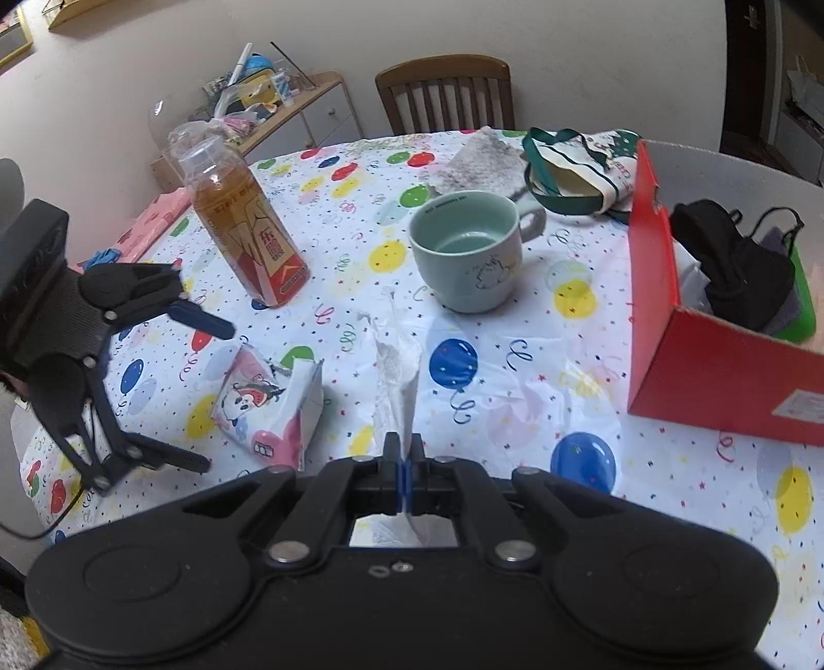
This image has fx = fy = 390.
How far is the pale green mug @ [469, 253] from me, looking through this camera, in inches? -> 10.0 inches
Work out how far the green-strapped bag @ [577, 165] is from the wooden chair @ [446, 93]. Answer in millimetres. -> 935 millimetres
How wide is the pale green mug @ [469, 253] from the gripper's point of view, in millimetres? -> 81 millimetres
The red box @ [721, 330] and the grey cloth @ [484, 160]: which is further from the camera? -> The grey cloth
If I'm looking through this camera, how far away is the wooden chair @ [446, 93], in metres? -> 1.032 metres
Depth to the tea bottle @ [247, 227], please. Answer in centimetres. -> 32.2 centimetres
